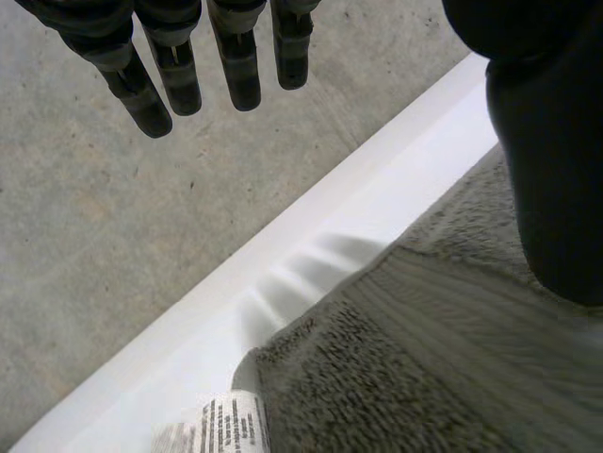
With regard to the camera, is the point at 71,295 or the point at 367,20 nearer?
the point at 71,295

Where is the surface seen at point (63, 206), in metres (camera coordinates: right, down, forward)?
(-0.292, -0.029, 0.449)

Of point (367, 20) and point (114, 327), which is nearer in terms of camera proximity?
point (114, 327)

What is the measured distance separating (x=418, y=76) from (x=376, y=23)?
0.108m

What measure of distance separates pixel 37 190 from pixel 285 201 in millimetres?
308

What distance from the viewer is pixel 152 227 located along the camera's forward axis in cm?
47.3

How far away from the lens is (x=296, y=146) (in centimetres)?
53.1

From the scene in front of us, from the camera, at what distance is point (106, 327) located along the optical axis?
1.479ft

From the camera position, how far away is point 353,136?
1.820 feet

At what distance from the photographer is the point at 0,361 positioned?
421 millimetres

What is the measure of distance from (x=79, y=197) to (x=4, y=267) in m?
0.114

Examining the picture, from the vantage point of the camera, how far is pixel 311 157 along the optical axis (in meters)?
0.535

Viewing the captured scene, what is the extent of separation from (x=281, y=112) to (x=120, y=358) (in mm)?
380

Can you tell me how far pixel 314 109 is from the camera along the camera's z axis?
542mm

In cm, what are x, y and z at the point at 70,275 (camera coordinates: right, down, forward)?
(-28.2, 5.5, 44.5)

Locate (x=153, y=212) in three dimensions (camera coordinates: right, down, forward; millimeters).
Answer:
(-192, -22, 475)

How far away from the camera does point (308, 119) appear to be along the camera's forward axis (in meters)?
0.539

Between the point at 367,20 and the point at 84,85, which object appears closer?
the point at 84,85

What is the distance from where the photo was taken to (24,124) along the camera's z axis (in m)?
0.445

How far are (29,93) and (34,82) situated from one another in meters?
0.015

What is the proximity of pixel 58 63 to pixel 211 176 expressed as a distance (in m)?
0.232
